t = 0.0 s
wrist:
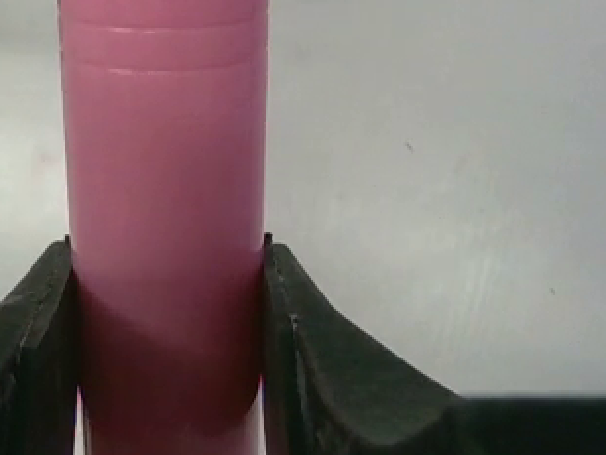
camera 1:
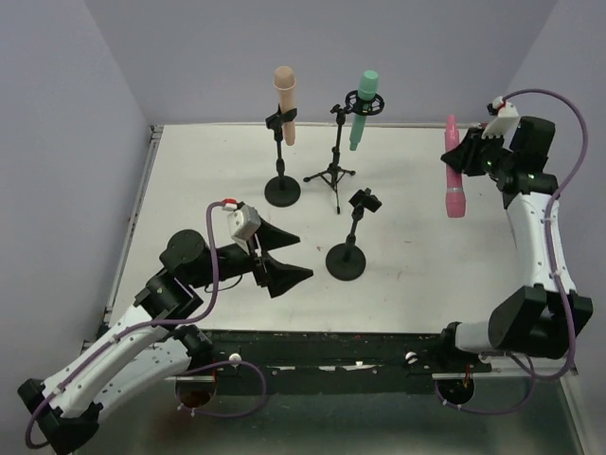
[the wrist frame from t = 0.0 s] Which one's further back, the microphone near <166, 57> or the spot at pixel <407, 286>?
The spot at pixel <407, 286>.
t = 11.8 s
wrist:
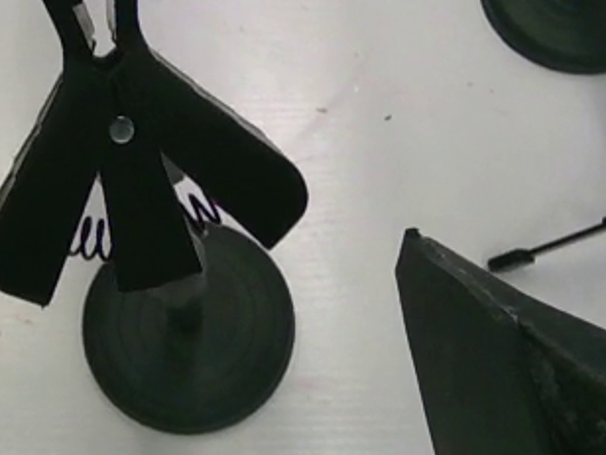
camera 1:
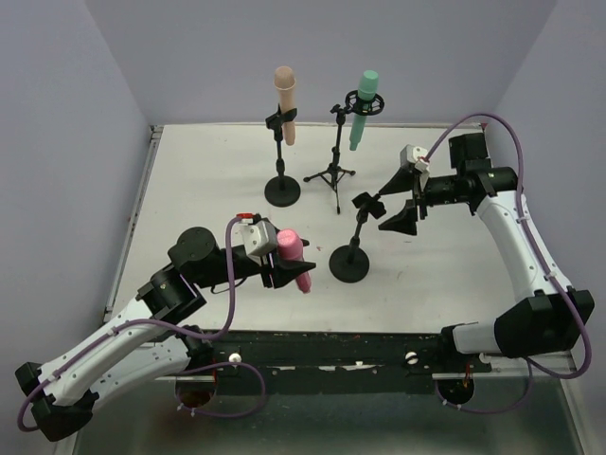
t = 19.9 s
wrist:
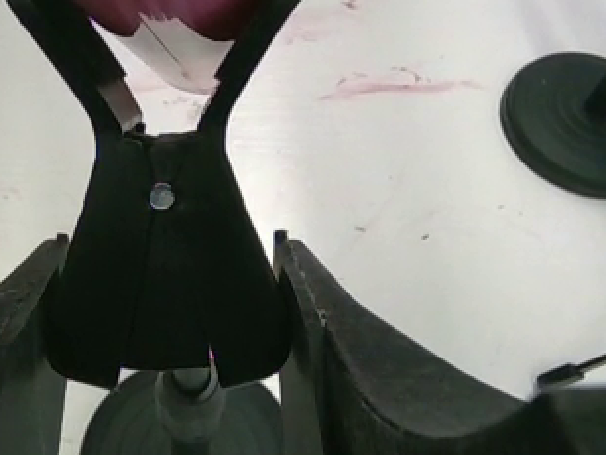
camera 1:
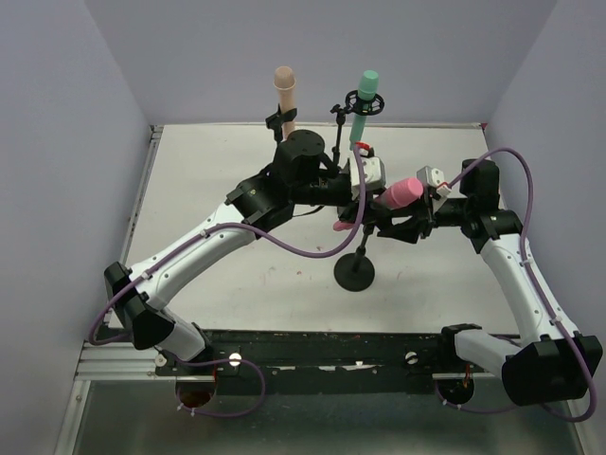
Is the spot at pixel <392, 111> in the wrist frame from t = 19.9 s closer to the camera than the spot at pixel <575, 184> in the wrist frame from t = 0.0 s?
Nope.
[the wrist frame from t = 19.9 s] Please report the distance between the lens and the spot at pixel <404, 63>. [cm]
Approx. 53.7 cm.
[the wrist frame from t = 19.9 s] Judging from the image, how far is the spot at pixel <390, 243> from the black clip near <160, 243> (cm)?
Approx. 34.7 cm.
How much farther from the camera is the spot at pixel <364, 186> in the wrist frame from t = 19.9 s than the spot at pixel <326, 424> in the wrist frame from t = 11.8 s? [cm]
8.4 cm.
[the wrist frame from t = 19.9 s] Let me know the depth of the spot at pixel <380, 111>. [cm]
Approx. 51.5 cm.
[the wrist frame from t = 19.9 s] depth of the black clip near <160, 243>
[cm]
Approx. 12.9 cm.
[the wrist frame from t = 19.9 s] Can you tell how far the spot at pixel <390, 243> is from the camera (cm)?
Approx. 46.8 cm.
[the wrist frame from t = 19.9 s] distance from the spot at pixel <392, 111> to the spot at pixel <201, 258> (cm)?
Approx. 40.2 cm.
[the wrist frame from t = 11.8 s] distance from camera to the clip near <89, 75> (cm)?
Approx. 10.8 cm.
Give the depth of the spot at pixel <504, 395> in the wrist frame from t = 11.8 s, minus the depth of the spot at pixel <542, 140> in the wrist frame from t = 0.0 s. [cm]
-26.0 cm.
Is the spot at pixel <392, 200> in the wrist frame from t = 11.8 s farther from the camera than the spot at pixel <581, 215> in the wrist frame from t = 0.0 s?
Yep.
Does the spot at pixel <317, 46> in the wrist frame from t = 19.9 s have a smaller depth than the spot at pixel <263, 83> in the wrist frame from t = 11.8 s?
Nope.
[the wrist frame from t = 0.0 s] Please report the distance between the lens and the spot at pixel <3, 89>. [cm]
Approx. 39.1 cm.
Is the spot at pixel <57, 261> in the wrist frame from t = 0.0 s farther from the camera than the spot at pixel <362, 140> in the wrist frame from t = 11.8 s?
Nope.
